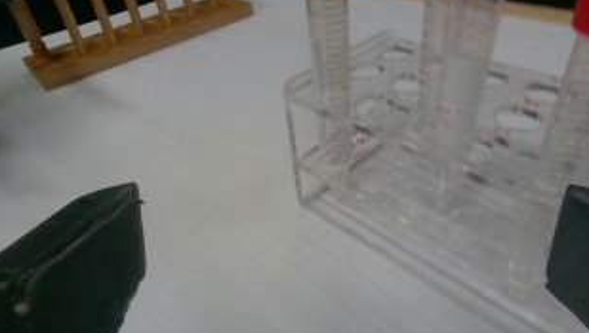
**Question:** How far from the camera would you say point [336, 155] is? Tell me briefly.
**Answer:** 194 millimetres from the camera.

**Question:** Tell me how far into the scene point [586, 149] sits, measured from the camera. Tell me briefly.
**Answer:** I'd estimate 110 millimetres.

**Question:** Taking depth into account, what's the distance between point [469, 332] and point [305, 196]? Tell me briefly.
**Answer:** About 106 millimetres apart.

